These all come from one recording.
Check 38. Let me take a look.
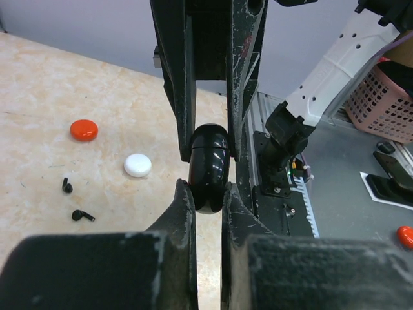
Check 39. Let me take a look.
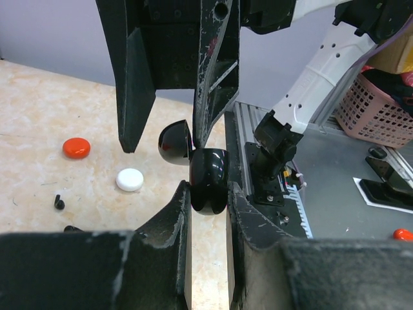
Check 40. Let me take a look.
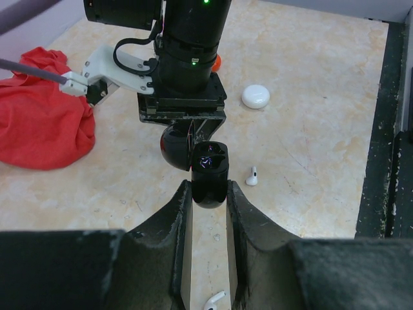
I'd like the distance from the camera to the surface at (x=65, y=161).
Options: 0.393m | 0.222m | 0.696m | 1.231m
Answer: 0.393m
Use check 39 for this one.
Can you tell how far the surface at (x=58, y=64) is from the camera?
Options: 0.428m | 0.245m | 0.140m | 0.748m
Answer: 0.748m
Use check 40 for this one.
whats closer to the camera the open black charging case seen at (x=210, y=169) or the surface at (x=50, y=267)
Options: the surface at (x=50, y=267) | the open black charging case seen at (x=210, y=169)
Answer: the surface at (x=50, y=267)
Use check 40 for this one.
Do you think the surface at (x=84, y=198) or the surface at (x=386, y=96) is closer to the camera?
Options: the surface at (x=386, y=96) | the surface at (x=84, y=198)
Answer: the surface at (x=84, y=198)
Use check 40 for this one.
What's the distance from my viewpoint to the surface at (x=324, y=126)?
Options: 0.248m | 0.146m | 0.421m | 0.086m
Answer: 0.421m
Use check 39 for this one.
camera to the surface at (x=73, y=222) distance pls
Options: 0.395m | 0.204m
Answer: 0.395m
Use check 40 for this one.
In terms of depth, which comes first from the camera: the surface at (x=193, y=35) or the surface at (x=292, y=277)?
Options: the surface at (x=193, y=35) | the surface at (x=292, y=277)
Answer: the surface at (x=292, y=277)
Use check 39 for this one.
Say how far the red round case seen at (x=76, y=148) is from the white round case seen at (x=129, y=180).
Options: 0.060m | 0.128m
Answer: 0.128m
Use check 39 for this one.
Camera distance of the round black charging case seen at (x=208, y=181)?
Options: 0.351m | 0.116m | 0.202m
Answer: 0.116m
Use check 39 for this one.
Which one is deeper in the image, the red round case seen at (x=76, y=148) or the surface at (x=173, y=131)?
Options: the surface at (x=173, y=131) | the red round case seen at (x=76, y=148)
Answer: the red round case seen at (x=76, y=148)
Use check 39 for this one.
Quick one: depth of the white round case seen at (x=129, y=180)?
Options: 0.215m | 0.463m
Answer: 0.463m
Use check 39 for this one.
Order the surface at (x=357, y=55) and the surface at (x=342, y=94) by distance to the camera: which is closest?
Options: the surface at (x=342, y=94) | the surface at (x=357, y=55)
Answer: the surface at (x=357, y=55)
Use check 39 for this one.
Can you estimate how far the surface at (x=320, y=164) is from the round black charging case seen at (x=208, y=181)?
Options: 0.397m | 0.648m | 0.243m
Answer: 0.648m
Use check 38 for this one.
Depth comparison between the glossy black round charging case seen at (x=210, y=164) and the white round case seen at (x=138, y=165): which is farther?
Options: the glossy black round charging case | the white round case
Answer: the white round case
